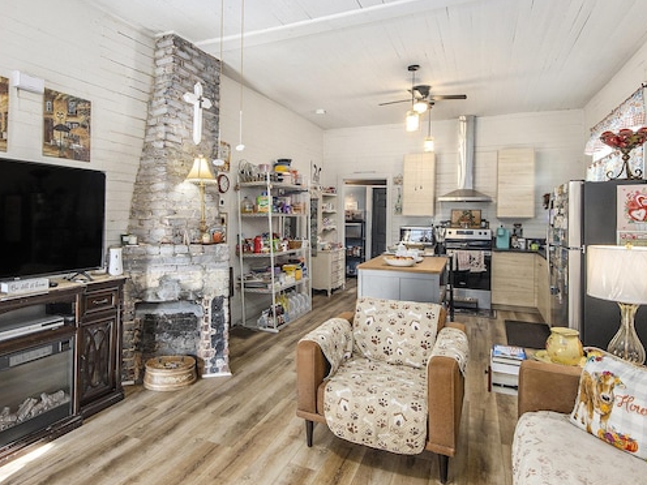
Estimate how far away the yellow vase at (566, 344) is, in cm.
220.5
